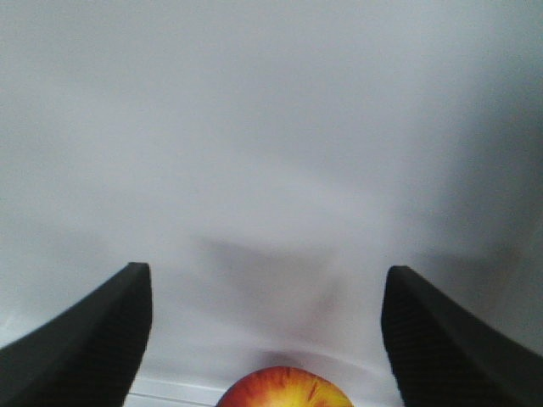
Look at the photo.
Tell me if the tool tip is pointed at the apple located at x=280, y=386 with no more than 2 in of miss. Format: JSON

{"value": false}

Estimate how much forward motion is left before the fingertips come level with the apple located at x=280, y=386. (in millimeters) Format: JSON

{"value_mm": 41}

